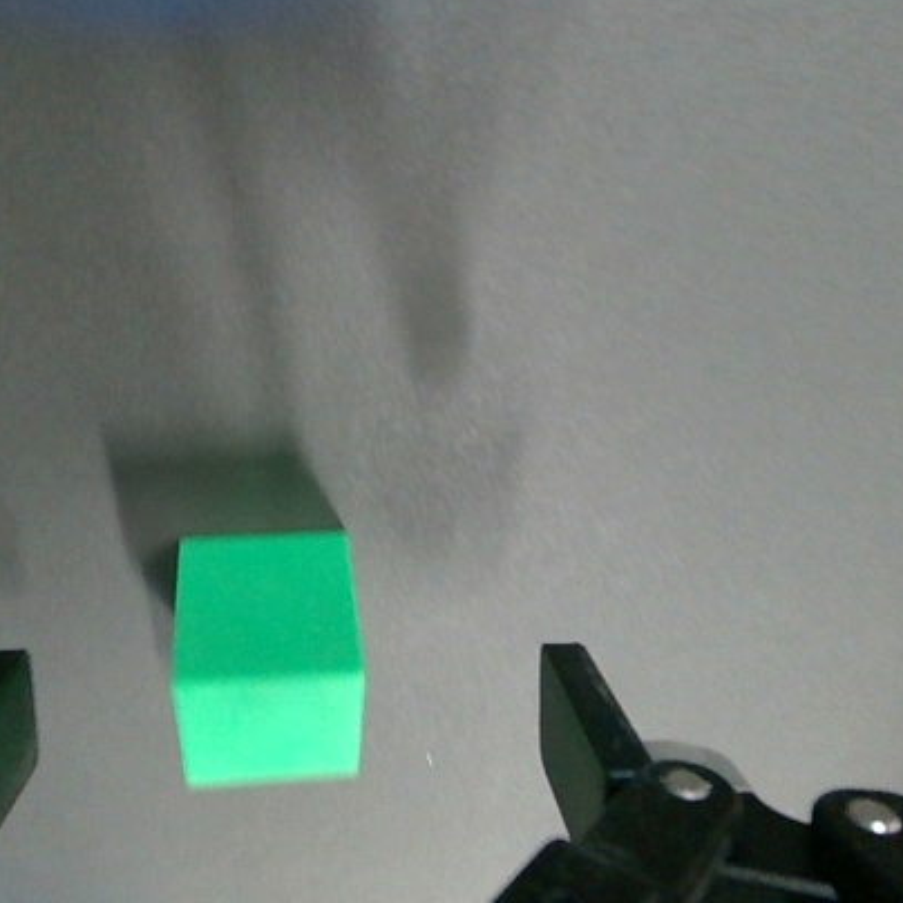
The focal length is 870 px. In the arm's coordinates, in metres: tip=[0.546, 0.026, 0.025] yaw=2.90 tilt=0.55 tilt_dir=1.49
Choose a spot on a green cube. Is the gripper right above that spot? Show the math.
Green cube: at (269, 658)
Spot straight below the gripper: (290, 703)
Offset right in the image ≈ -0.003 m
Offset up in the image ≈ 0.012 m
Image right, in the arm's axes = (cos(yaw), sin(yaw)) = (cos(2.90), sin(2.90)) = (-0.971, 0.239)
Image up, in the arm's axes = (-sin(yaw), cos(yaw)) = (-0.239, -0.971)
Move = offset right × image right + offset up × image up = -0.003 × (-0.971, 0.239) + 0.012 × (-0.239, -0.971) = (0.000, -0.012) m
Target = tip + move = (0.546, 0.026) + (0.000, -0.012) = (0.546, 0.014) m
Distance to move = √(0.000² + (-0.012)²) = 0.012 m
Lined up (within 0.02 m)? 0.012 < 0.02, so yes
